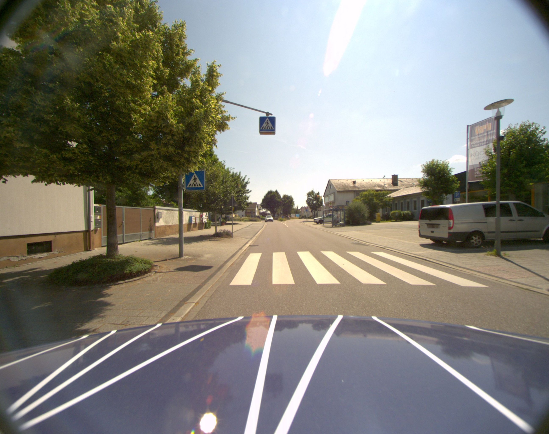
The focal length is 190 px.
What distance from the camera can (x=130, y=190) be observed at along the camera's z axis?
16.5ft

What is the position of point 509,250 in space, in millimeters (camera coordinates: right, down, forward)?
(9395, 1270, 7756)

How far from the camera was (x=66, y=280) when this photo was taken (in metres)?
4.15

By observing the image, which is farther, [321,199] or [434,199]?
[321,199]

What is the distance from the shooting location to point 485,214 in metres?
7.78

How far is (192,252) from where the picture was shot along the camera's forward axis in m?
8.91

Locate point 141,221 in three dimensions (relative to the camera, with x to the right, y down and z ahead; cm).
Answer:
(-757, 15, 1090)

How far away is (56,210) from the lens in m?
6.53

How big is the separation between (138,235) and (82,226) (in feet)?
10.8

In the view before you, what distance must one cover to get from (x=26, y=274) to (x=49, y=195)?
101 inches

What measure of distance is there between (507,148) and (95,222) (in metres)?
19.3

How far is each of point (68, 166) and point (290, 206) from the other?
65.6 meters

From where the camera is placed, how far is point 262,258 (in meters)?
7.93

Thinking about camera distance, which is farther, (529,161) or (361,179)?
(361,179)

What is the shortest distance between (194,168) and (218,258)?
197 inches

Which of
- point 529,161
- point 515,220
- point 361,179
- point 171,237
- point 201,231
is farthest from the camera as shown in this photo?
point 361,179

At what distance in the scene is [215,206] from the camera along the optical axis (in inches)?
483

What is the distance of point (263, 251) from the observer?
9679 millimetres

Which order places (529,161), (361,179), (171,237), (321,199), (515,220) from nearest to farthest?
1. (515,220)
2. (529,161)
3. (171,237)
4. (321,199)
5. (361,179)

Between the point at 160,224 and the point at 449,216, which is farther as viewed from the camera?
the point at 160,224

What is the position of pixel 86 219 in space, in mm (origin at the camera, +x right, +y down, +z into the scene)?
(-7302, 1, 7455)

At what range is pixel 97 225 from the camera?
8096 mm

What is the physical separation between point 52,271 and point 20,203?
219 centimetres
